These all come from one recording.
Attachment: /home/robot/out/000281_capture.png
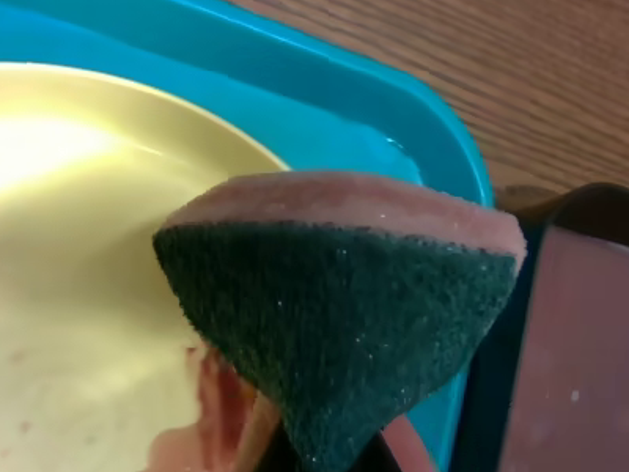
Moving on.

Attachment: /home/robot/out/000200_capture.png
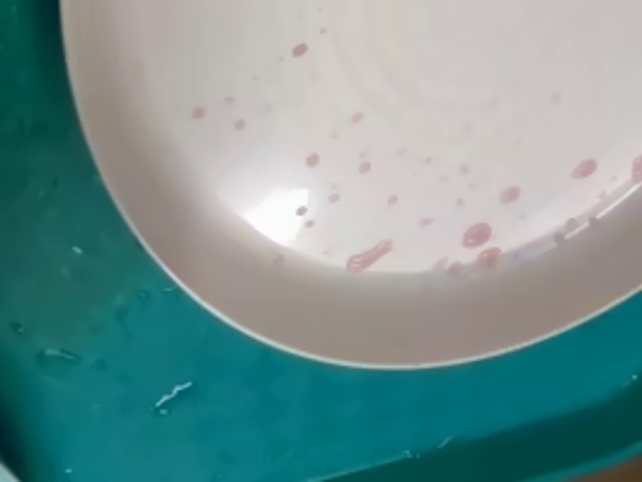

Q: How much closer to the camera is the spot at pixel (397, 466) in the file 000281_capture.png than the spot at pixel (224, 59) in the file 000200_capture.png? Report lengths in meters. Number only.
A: 0.091
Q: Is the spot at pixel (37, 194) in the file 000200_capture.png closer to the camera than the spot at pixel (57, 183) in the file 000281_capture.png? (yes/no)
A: no
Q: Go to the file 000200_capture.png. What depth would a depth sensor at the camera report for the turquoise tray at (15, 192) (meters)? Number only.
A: 0.162
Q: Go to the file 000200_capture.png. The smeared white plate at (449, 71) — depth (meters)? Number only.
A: 0.181
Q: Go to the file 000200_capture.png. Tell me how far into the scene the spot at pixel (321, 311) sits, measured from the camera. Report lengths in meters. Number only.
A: 0.195
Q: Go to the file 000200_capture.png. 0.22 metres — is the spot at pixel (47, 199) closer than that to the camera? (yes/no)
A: yes
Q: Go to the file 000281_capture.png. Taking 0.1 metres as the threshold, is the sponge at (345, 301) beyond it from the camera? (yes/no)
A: no
